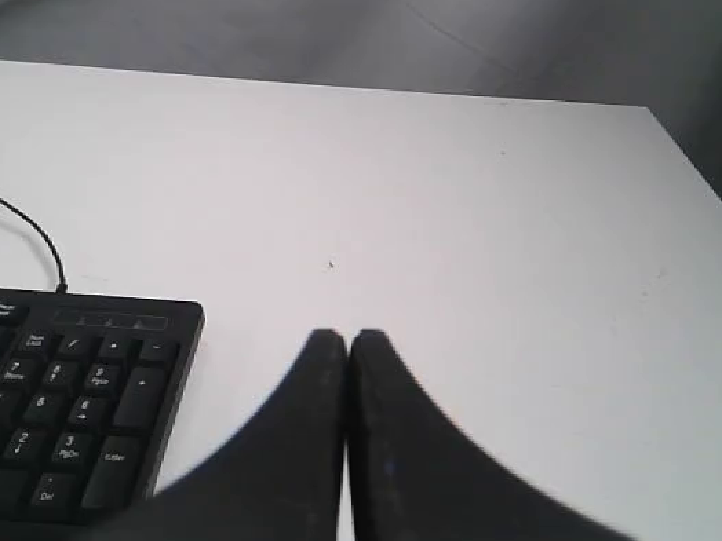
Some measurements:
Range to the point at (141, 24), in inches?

32.8 in

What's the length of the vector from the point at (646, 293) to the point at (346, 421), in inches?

15.3 in

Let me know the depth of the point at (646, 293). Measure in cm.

44.3 cm

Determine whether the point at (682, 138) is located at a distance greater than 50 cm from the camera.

Yes

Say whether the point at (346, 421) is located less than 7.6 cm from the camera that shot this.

No

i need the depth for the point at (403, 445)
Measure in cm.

7.9 cm

